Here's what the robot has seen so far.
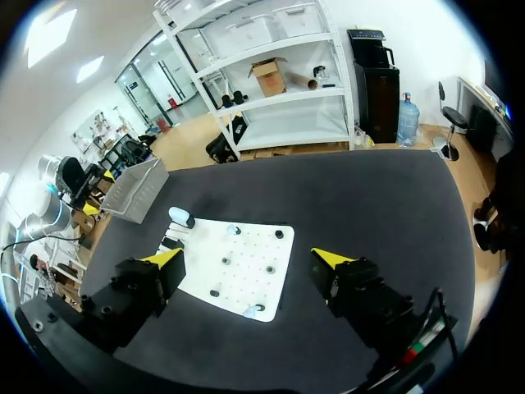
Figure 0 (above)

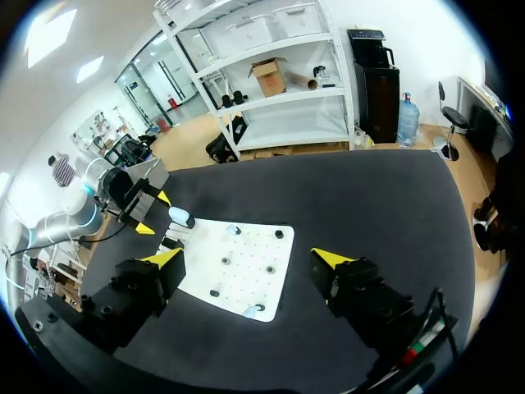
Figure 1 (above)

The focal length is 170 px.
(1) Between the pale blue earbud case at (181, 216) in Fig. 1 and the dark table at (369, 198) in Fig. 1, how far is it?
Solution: 0.365 m
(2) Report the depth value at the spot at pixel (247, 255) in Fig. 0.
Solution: 0.276 m
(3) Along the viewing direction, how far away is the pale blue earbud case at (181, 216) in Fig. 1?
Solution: 0.335 m
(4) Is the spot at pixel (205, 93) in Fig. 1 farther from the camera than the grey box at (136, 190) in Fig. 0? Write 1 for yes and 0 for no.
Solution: 1
